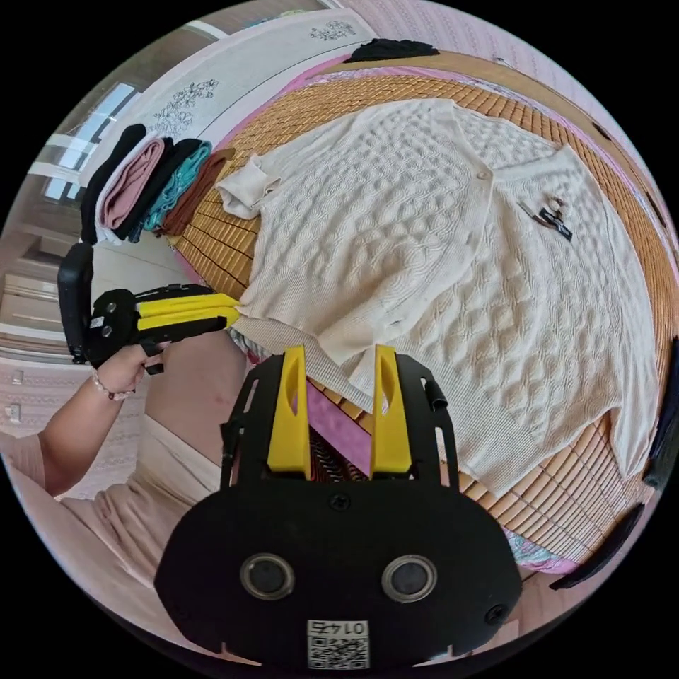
> In terms of distance from the camera, does the spot at pixel x=329, y=168 exceed the spot at pixel x=479, y=271? (yes/no)
Yes
> Which is further into the scene, the spot at pixel x=409, y=230 or the spot at pixel x=472, y=456?
Of the two, the spot at pixel x=409, y=230 and the spot at pixel x=472, y=456, the farther is the spot at pixel x=409, y=230.
> What depth does the camera see the spot at pixel x=374, y=298 at?
Along the camera's viewing axis, the spot at pixel x=374, y=298 is 18.6 centimetres out.
> Which is farther from the spot the photo was taken from, the spot at pixel x=215, y=353 or the spot at pixel x=354, y=190?
Ranking the spot at pixel x=215, y=353 and the spot at pixel x=354, y=190 by depth, the farther comes out as the spot at pixel x=215, y=353.
> Judging from the image, how far is the spot at pixel x=354, y=190 from the spot at pixel x=374, y=298?
The spot at pixel x=374, y=298 lies at a distance from the spot at pixel x=354, y=190 of about 16.4 centimetres.
> In three-dimensional space, how far apart are the spot at pixel x=472, y=456 and the spot at pixel x=329, y=168?
As the crow flies, the spot at pixel x=472, y=456 to the spot at pixel x=329, y=168 is 42.0 centimetres.
> how far away is the spot at pixel x=215, y=353 from the spot at pixel x=409, y=230
The actual distance between the spot at pixel x=409, y=230 and the spot at pixel x=215, y=353 is close to 35.8 centimetres.
